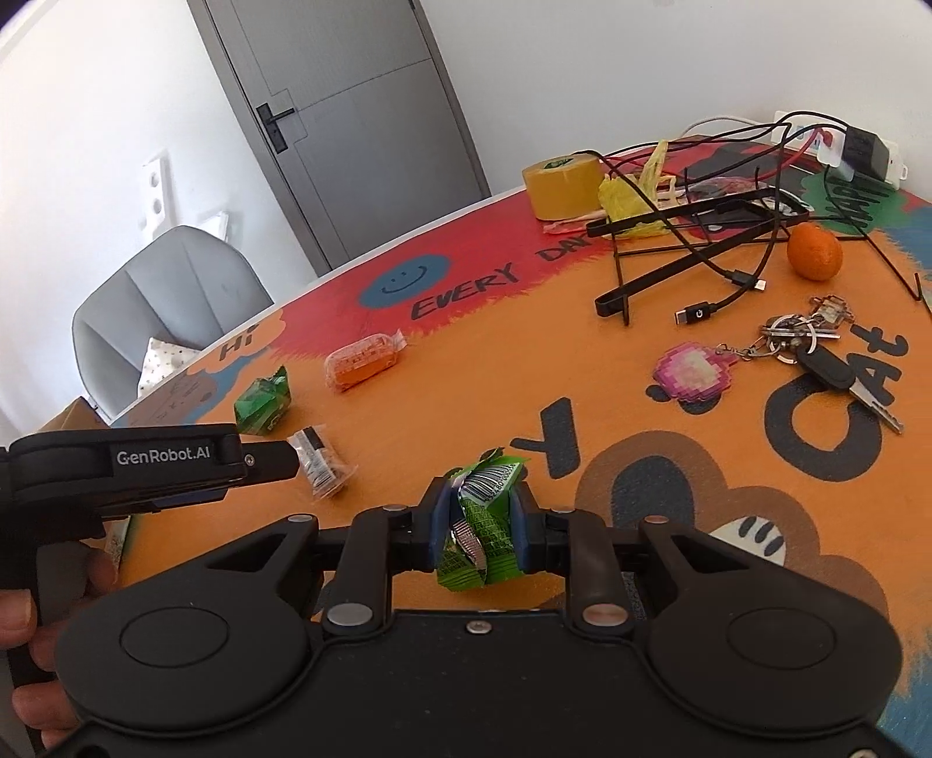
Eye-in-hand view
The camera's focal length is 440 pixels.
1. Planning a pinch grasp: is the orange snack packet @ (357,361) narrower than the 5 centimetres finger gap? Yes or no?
Yes.
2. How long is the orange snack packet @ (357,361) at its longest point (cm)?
Maybe 6 centimetres.
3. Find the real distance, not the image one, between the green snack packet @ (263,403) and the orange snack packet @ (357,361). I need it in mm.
My estimate is 72 millimetres.
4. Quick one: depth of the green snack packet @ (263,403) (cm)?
Around 27 centimetres.
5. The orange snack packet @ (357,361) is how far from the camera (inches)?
Approximately 12 inches.
